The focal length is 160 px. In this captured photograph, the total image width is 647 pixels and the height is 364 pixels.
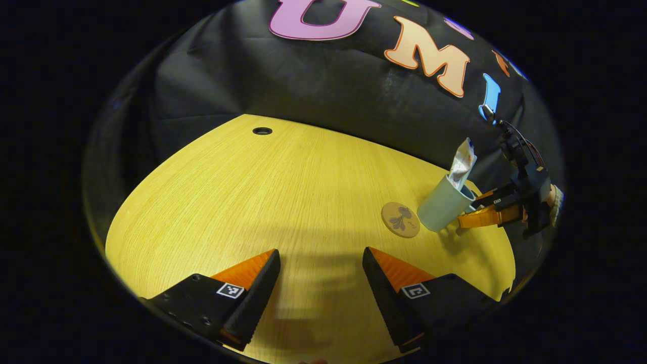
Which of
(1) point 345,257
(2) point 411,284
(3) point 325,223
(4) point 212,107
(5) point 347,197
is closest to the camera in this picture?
(2) point 411,284

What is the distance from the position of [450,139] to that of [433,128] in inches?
4.31

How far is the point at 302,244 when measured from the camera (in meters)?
0.187

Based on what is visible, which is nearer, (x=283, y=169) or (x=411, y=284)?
(x=411, y=284)

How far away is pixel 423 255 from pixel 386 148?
0.430m

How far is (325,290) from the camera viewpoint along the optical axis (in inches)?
5.67

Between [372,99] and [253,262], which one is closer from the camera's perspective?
[253,262]

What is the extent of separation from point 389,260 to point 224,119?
0.644m

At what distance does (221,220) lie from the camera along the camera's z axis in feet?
0.584

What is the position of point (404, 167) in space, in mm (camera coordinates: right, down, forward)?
(248, -65, 451)

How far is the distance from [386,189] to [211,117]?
626mm

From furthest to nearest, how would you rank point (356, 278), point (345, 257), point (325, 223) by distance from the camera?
point (325, 223)
point (345, 257)
point (356, 278)

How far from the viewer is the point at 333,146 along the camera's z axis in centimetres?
42.6

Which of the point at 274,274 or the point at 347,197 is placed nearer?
the point at 274,274

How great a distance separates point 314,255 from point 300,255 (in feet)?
0.057

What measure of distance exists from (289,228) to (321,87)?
1.493 feet

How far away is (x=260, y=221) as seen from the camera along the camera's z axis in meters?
0.196

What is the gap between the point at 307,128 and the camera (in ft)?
1.611

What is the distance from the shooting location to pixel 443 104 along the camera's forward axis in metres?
0.379

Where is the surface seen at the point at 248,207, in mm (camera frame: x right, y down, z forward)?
(-105, 34, 208)

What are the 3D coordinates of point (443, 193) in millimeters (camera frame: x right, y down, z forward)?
(211, 15, 229)

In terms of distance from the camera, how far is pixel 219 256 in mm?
140

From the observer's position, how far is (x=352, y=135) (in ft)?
1.738
